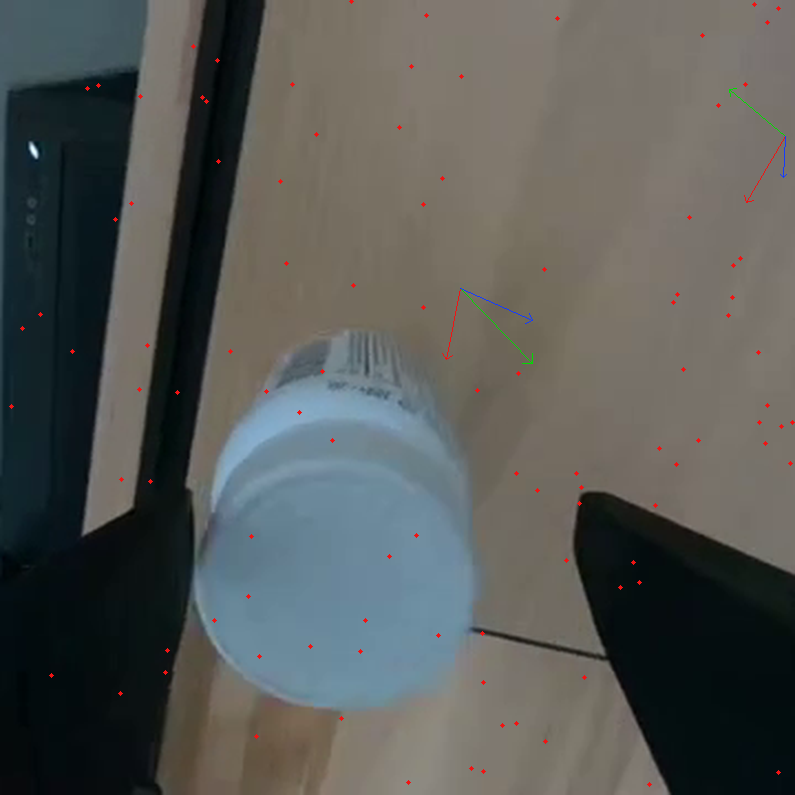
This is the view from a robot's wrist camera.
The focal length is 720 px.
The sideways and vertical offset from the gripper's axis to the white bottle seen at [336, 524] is 0.010 m left and 0.003 m up.
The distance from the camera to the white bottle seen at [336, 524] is 0.105 m.
